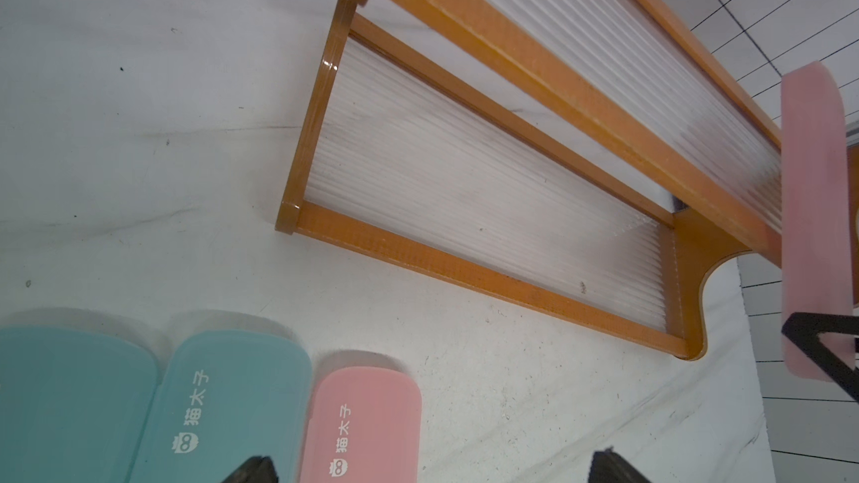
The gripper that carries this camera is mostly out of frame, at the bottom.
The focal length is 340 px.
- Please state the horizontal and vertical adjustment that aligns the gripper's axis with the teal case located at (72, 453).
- Left 6.1 inches and down 1.8 inches
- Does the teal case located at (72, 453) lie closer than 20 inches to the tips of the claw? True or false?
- True
